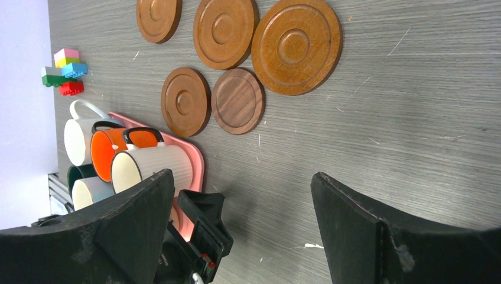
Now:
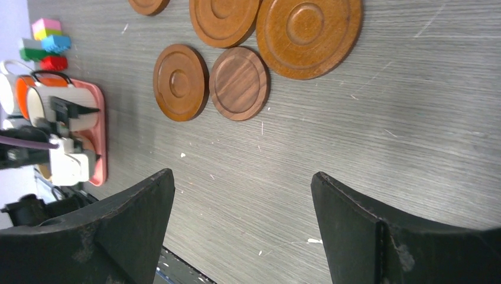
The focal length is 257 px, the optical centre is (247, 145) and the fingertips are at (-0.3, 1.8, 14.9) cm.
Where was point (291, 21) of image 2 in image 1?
[281, 44]
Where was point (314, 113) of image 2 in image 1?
[305, 125]
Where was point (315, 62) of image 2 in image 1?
[303, 79]
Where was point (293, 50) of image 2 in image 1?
[284, 70]
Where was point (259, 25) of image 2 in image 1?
[254, 49]
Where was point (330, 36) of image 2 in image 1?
[315, 57]
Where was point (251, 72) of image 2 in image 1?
[248, 90]
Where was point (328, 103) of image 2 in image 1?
[317, 116]
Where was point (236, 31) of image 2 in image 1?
[234, 54]
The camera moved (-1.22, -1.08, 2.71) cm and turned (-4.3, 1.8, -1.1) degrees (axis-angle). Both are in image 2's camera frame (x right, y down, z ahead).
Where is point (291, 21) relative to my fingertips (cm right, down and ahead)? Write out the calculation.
In image 1: (281, 44)
Lens distortion: small
Corrected for the turn = (281, 44) rotated by (4.3, -1.8, 1.1) degrees = (276, 22)
Parallax in x = 276 - 291 = -15 px
Pixels from centre = 276 - 247 = 29 px
Depth = (focal length × move right - pixels from centre × move ahead) / parallax = (257 × (-1.22) - 29 × 2.71) / (-15) = (-313.54 - 78.59) / (-15) = -392.13 / (-15) = 26.1 cm
Right of the camera ≈ 4.5 cm
Down from the camera ≈ -12.8 cm
Offset = (right, down, depth) - fingertips = (4.5, -12.8, 26.1) - (-0.3, 1.8, 14.9) = (4.8, -14.6, 11.2) cm
If I closed now, would that point be between the fingertips? no
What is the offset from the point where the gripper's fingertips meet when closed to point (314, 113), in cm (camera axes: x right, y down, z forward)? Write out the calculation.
In image 1: (305, 125)
Lens distortion: small
Corrected for the turn = (305, 125) rotated by (4.3, -1.8, 1.1) degrees = (298, 107)
Parallax in x = 298 - 314 = -16 px
Pixels from centre = 298 - 247 = 51 px
Depth = (focal length × move right - pixels from centre × move ahead) / parallax = (257 × (-1.22) - 51 × 2.71) / (-16) = (-313.54 - 138.21) / (-16) = -451.75 / (-16) = 28.2 cm
Right of the camera = (x - centre x) × depth / focal length = (314 - 247) × 28.2 / 257 = 7.4 cm
Down from the camera = (y - centre y) × depth / focal length = (113 - 145) × 28.2 / 257 = -3.5 cm
Offset = (right, down, depth) - fingertips = (7.4, -3.5, 28.2) - (-0.3, 1.8, 14.9) = (7.7, -5.3, 13.3) cm
If I closed now, would that point be between the fingertips? no
